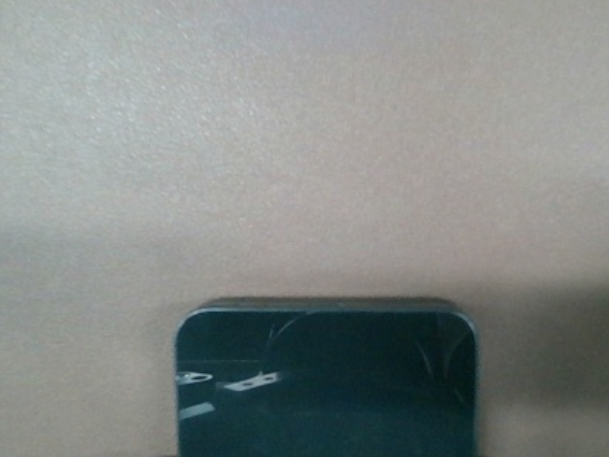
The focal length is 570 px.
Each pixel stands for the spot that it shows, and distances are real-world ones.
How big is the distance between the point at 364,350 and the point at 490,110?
0.220 ft

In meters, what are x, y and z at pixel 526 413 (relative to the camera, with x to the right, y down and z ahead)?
(0.058, 0.048, 0.140)

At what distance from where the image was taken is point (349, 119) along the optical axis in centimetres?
14.4

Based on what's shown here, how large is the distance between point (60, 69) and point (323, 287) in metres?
0.09

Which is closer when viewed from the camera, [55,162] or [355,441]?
[355,441]

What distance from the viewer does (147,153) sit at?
15.0cm

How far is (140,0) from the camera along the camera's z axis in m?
0.15

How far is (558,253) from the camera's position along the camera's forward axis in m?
0.14

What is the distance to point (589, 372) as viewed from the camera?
0.14 meters

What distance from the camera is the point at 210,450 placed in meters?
0.14

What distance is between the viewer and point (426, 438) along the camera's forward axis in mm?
130

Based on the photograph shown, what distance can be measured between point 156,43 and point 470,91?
0.259ft

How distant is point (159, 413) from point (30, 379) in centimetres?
3.5

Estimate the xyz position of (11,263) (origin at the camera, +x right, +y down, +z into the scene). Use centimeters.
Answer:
(-7.5, 0.9, 15.5)

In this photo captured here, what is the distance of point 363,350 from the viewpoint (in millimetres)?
132

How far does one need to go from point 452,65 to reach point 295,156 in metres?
0.04

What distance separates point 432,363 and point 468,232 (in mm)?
35

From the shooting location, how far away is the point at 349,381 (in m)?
0.13

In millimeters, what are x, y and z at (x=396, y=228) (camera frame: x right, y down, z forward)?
(24, 0, 143)
